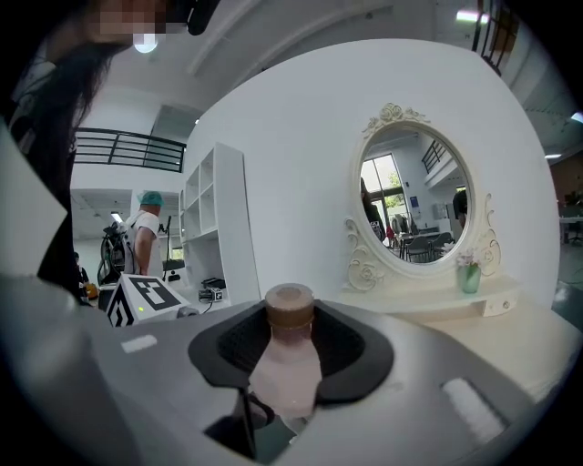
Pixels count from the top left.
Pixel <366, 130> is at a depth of 453 millimeters.
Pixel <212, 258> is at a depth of 1281 millimeters.
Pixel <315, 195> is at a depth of 646 millimeters.
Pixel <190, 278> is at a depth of 1192 millimeters.
